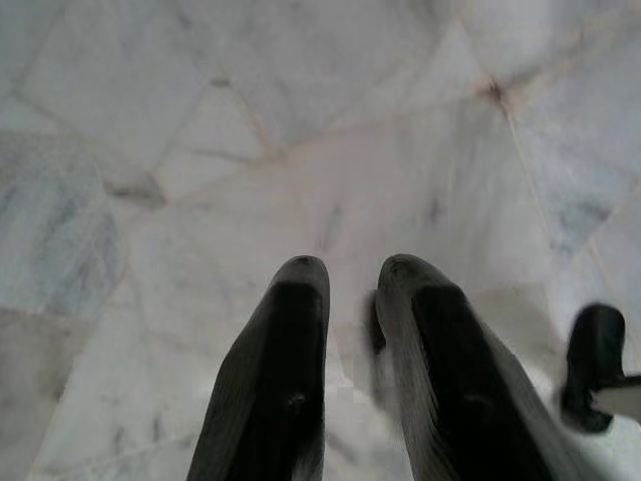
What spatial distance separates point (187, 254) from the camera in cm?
72.8

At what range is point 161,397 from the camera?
2.381 ft

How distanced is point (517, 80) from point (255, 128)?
0.449 meters

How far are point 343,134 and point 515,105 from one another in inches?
11.34

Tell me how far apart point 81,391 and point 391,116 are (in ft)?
2.415

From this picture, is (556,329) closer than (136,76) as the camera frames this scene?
Yes

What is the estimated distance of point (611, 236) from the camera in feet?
2.135

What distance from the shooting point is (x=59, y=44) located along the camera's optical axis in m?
0.851

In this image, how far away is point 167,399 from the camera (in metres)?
0.724

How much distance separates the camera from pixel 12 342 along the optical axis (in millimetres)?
768

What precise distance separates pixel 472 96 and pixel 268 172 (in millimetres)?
366

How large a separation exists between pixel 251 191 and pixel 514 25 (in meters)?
0.525

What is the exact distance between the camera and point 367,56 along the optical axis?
705 millimetres

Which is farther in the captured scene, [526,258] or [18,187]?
[18,187]

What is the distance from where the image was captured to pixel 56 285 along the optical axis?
2.486ft

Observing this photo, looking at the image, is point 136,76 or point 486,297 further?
point 136,76

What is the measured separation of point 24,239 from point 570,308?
97.3 cm

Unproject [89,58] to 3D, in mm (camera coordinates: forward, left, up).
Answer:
(838, 471, 372)

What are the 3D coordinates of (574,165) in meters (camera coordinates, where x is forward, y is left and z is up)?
(0.661, -0.413, 0.122)

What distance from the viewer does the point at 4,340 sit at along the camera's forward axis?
0.770 m

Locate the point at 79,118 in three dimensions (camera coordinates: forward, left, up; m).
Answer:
(0.819, 0.480, 0.242)
